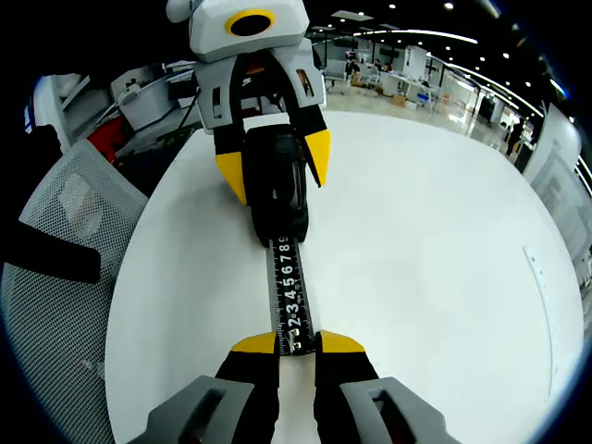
Side to side, the width of the tape measure seen at (294, 330) is about 2.3 centimetres.
The tape measure seen at (294, 330) is at a depth of 11.6 centimetres.
